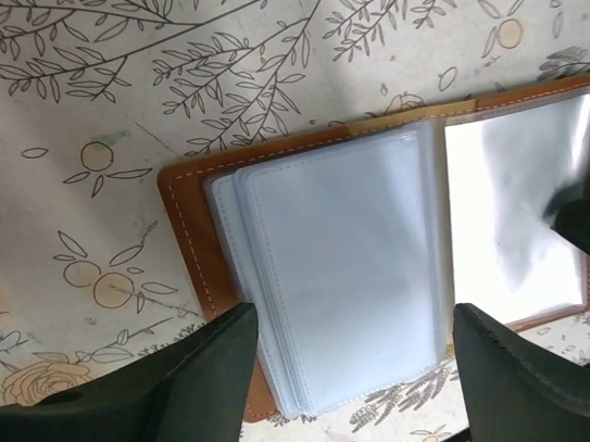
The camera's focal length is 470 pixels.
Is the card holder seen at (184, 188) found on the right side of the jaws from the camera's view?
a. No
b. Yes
a.
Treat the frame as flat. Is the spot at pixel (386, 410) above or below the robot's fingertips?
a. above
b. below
b.
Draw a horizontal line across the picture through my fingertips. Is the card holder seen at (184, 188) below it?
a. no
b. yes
a.
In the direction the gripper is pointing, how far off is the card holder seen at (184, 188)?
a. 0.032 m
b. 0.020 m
b.
